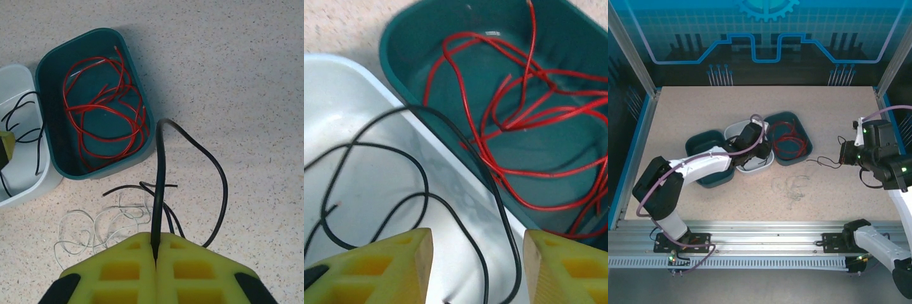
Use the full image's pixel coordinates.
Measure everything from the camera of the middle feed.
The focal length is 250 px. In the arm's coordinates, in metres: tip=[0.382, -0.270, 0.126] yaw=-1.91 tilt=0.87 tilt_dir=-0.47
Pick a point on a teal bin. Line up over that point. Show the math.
Teal bin: at (576, 39)
Going straight down, the gripper lands at: (457, 246)
Offset right in the picture ≈ 0.097 m
Offset up in the picture ≈ 0.172 m
Picture right, in the arm's axes = (cos(yaw), sin(yaw)) = (cos(-1.91), sin(-1.91)) = (-0.333, -0.943)
Picture up, in the arm's axes = (-sin(yaw), cos(yaw)) = (0.943, -0.333)
Move = offset right × picture right + offset up × picture up = 0.097 × (-0.333, -0.943) + 0.172 × (0.943, -0.333) = (0.130, -0.149) m
Goal = tip + move = (0.382, -0.270) + (0.130, -0.149) = (0.512, -0.419) m
Distance to move = √(0.130² + (-0.149)²) = 0.198 m
Lined up to begin with (within 0.02 m)? 0.198 ≥ 0.02, so no
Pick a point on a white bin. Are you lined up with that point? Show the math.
White bin: at (348, 95)
Going straight down, the gripper lands at: (457, 246)
Offset right in the picture ≈ -0.091 m
Offset up in the picture ≈ 0.109 m
Picture right, in the arm's axes = (cos(yaw), sin(yaw)) = (cos(-1.91), sin(-1.91)) = (-0.333, -0.943)
Picture up, in the arm's axes = (-sin(yaw), cos(yaw)) = (0.943, -0.333)
Move = offset right × picture right + offset up × picture up = -0.091 × (-0.333, -0.943) + 0.109 × (0.943, -0.333) = (0.133, 0.050) m
Goal = tip + move = (0.382, -0.270) + (0.133, 0.050) = (0.515, -0.220) m
Distance to move = √(0.133² + 0.050²) = 0.142 m
Lined up (within 0.02 m)? 0.142 ≥ 0.02, so no
